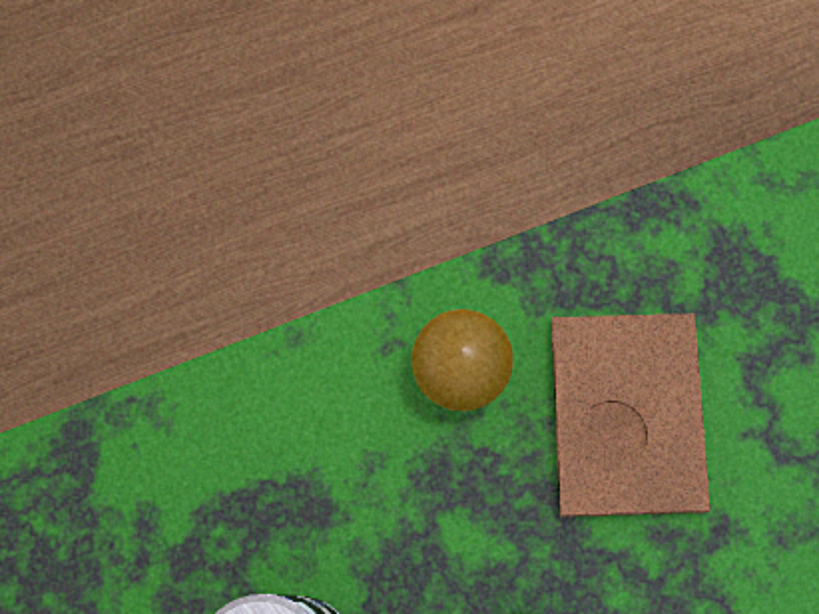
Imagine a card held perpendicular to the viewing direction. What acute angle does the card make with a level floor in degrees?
17
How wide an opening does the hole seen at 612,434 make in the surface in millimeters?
46
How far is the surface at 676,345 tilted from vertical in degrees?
90
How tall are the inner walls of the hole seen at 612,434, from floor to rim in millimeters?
5
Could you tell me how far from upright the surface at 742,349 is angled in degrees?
90
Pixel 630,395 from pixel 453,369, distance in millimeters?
126
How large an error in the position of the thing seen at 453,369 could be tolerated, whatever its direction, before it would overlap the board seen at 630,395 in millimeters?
31
